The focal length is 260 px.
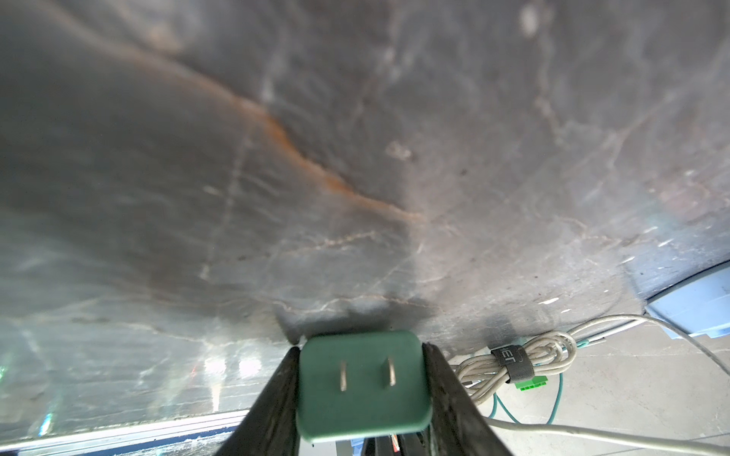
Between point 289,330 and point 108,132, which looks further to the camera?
point 289,330

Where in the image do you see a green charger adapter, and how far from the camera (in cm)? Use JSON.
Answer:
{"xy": [363, 382], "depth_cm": 7.6}

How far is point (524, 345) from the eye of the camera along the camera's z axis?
0.240 m

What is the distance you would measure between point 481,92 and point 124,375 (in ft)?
0.374

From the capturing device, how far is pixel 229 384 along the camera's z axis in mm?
114

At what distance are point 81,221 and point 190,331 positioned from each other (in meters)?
0.042

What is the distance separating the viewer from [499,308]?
0.121 metres

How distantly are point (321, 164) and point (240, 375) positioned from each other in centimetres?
10.9

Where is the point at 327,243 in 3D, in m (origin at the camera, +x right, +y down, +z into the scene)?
(-0.007, 0.004, 0.049)

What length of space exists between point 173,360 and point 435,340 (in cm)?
12.0

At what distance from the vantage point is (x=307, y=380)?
3.02 inches

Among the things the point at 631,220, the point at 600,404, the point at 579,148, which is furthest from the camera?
the point at 600,404

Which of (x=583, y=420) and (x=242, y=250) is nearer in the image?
(x=242, y=250)

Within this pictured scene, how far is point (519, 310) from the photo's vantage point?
0.133m

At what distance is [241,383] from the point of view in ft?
0.384

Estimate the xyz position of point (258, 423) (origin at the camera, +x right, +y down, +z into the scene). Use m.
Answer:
(-0.027, 0.049, 0.064)

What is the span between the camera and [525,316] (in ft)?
0.488

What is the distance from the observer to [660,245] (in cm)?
10.1
